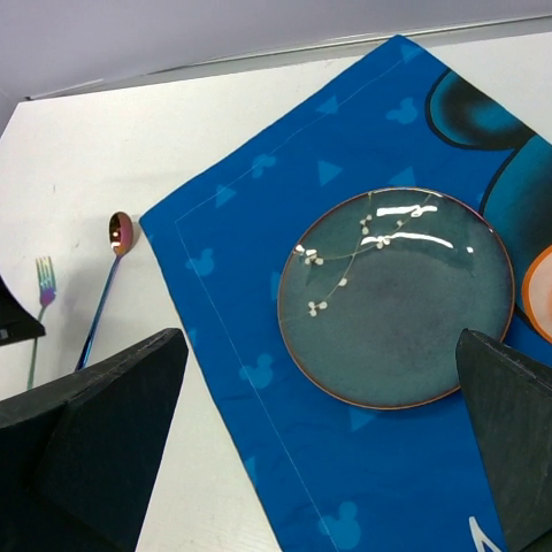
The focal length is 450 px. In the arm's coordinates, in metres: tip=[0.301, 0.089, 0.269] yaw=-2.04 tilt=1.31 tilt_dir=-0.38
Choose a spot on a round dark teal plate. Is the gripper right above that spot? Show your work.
Round dark teal plate: pixel (403, 267)
Spot straight below the gripper: (422, 429)
Gap right in the picture ≈ -0.003 m
Gap up in the picture ≈ 0.146 m
Picture right, in the arm's axes = (cos(yaw), sin(yaw)) = (cos(-2.04), sin(-2.04)) = (-0.452, -0.892)
Picture up, in the arm's axes = (-sin(yaw), cos(yaw)) = (0.892, -0.452)
Move = gap right × picture right + gap up × picture up = -0.003 × (-0.452, -0.892) + 0.146 × (0.892, -0.452) = (0.132, -0.063) m
Goal = tip + move = (0.301, 0.089) + (0.132, -0.063) = (0.433, 0.026) m
Distance to move = √(0.132² + (-0.063)²) = 0.146 m
Lined up (within 0.02 m)? 0.146 ≥ 0.02, so no
